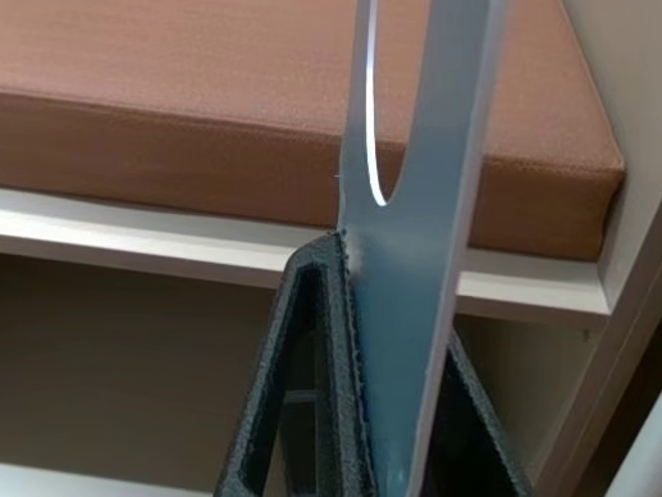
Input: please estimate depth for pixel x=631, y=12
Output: Seen from the camera, pixel x=631, y=12 lies at a depth of 66.0 cm.
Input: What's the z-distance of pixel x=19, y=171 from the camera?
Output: Seen from the camera, pixel x=19, y=171 lies at a depth of 63.5 cm.
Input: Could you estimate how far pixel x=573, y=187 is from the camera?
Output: The depth at pixel x=573, y=187 is 62.1 cm.
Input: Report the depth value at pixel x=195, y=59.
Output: The range from the camera to pixel x=195, y=59 is 65.3 cm.
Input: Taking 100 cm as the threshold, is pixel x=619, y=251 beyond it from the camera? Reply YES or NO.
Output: NO
